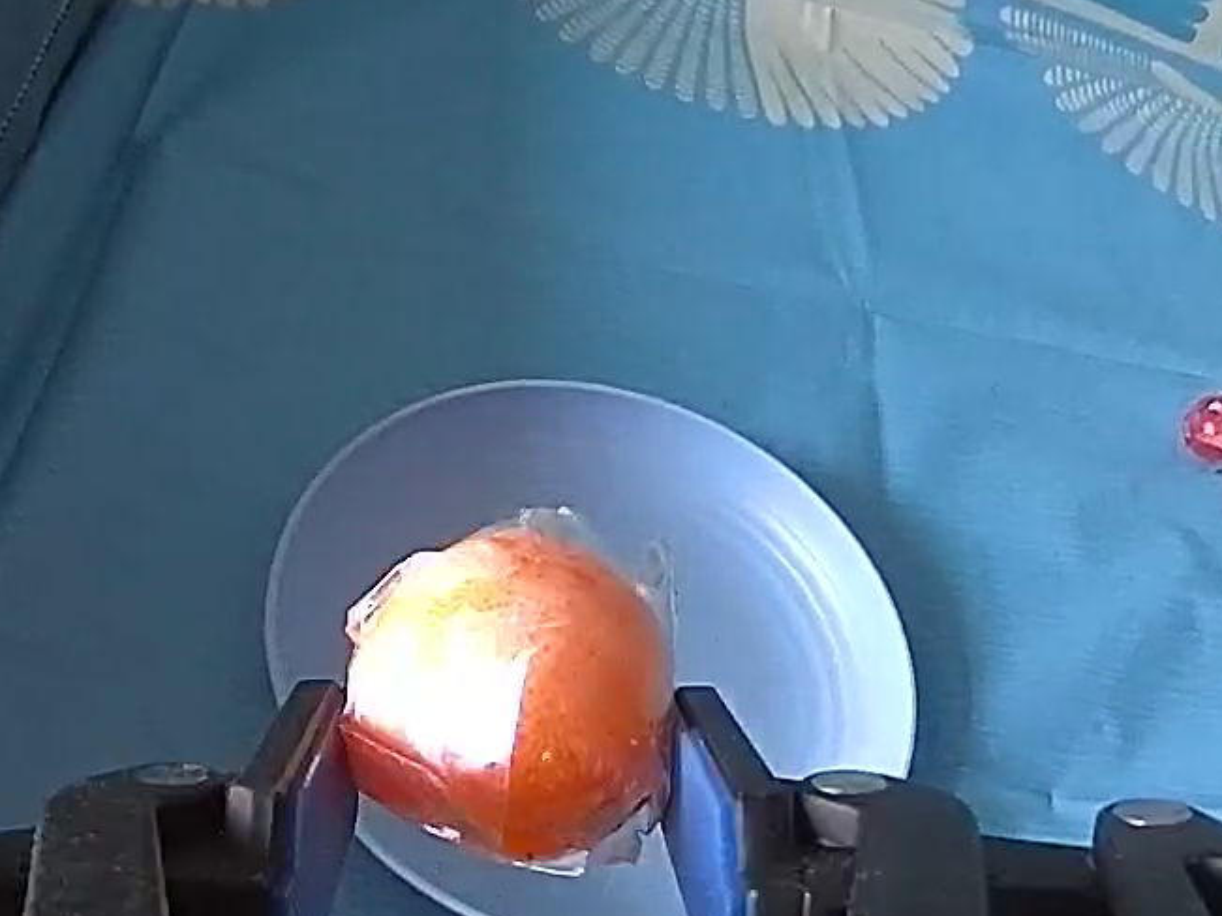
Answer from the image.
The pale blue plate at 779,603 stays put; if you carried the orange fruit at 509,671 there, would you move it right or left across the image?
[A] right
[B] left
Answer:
A
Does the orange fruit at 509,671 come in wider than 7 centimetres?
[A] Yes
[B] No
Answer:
B
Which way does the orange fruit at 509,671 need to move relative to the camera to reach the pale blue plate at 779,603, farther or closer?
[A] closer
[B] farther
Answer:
B
